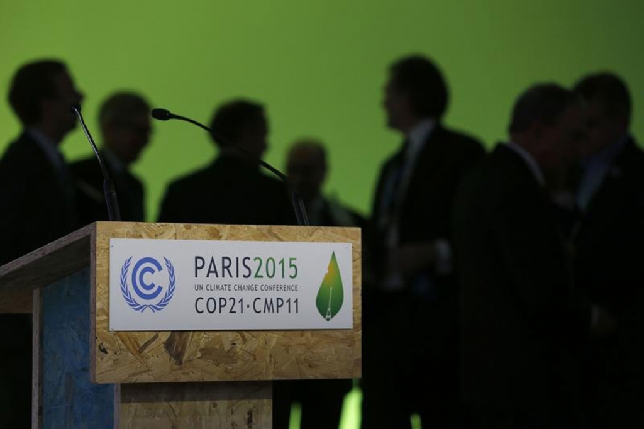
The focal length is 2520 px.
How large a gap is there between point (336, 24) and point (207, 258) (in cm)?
810

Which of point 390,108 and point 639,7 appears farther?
point 639,7

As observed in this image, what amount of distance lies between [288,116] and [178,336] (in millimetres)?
7835

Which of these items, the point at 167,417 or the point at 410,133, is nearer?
the point at 167,417

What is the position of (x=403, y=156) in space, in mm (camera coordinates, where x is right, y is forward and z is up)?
(297, 9180, 210)

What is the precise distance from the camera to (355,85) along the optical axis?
12.4 m

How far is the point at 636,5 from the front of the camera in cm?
1327

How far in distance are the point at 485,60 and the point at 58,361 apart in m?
7.98

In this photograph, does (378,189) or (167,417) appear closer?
(167,417)

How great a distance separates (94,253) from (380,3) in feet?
27.8

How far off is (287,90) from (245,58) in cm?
27

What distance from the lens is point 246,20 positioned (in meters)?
12.1

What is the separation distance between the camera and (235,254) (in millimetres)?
4457

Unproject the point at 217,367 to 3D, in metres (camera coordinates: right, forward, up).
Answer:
(-0.18, 4.41, -0.27)

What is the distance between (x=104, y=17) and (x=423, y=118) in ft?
9.65

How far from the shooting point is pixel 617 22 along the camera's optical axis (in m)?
13.2

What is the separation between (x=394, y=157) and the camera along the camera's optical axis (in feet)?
30.4

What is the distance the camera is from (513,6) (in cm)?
1288

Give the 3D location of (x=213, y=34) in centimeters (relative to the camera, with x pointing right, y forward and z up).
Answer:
(-52, 1200, 86)

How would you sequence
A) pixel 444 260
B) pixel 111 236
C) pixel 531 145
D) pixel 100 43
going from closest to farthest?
pixel 111 236, pixel 531 145, pixel 444 260, pixel 100 43

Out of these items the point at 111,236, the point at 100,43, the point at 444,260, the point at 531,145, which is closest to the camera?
the point at 111,236

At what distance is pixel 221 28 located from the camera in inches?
474

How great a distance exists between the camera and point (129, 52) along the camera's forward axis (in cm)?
1172
